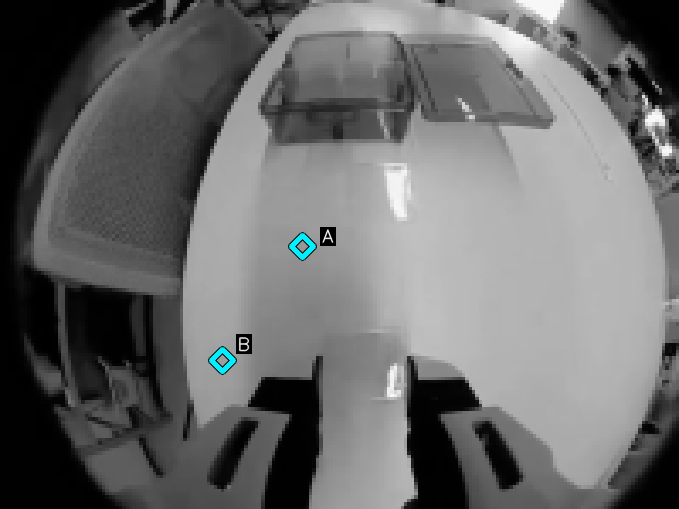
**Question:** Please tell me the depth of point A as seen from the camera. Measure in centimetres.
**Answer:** 15.5

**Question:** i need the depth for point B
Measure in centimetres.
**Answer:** 13.7

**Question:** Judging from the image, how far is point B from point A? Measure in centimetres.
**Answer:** 11.1

